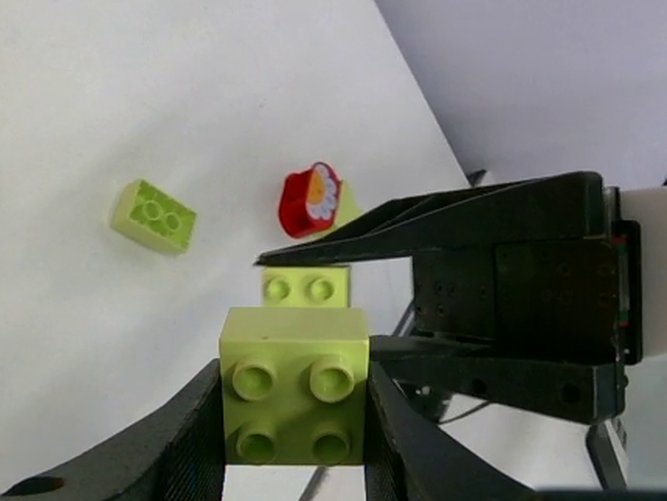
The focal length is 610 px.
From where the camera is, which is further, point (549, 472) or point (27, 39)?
point (549, 472)

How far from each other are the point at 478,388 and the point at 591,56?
1.997 feet

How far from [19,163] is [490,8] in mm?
564

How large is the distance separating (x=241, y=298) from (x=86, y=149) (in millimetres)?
152

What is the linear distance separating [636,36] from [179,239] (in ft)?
1.822

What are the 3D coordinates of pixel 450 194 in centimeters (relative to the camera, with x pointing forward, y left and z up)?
(24.2, -4.6, 2.2)

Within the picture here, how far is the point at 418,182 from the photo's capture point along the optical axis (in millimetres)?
709

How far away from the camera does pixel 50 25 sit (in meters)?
0.394

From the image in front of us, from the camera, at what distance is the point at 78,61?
403mm

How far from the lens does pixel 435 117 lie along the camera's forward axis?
2.709 ft

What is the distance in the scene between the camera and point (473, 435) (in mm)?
680

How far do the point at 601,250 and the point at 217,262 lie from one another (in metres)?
0.306

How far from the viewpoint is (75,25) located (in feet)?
1.338

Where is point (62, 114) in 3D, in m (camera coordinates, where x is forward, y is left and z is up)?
(0.384, 0.170, 0.085)

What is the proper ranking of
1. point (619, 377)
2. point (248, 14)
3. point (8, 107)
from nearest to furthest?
point (619, 377) < point (8, 107) < point (248, 14)

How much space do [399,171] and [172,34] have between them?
0.970 ft

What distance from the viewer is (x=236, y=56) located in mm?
523

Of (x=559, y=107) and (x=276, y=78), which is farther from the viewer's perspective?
(x=559, y=107)

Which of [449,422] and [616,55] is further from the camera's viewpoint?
[616,55]

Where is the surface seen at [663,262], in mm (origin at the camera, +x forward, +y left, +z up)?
(200, -108, -4)

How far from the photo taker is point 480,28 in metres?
0.739

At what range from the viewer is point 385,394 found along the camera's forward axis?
11.6 centimetres

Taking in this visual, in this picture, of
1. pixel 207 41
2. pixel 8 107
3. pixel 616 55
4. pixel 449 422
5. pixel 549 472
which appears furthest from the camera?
pixel 549 472
